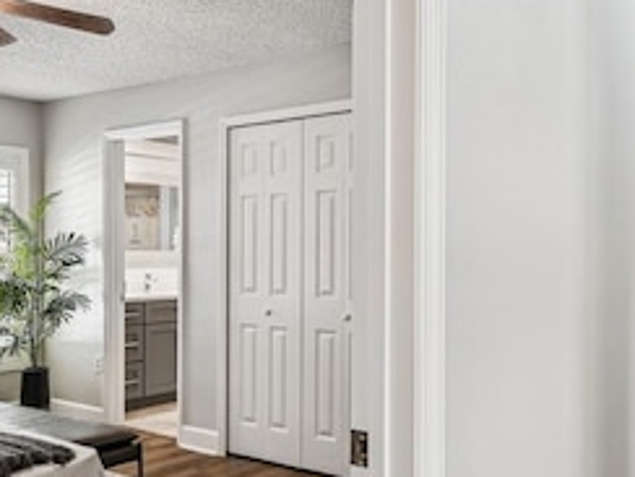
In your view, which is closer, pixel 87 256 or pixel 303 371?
pixel 303 371

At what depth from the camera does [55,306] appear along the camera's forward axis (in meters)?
5.51

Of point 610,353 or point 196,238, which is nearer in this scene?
point 610,353

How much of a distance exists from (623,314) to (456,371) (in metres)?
0.93

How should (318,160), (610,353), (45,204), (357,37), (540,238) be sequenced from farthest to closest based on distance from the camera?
(45,204) → (318,160) → (610,353) → (540,238) → (357,37)

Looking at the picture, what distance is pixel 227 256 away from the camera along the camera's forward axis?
4.94 meters

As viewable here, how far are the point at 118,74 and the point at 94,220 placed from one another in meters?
1.18

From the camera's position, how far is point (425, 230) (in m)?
1.20

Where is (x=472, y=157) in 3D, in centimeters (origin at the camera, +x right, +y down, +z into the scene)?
(28, -14, 133)

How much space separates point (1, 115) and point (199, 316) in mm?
2239

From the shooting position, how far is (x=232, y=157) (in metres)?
4.93

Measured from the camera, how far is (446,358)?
49.1 inches

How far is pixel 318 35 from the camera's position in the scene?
4.19 metres

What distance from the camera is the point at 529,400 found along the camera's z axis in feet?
4.95

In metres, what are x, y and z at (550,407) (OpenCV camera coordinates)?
(0.51, 0.37, 1.59)

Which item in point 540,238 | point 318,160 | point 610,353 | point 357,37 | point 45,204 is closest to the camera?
point 357,37

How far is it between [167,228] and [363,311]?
6447 millimetres

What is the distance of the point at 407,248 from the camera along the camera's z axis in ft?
3.93

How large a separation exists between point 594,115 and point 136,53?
3399 millimetres

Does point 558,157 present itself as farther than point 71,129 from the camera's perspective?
No

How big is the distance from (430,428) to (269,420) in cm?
364

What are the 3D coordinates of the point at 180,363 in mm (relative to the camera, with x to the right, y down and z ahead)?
(-909, 851, 5165)

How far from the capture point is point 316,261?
4.52 metres
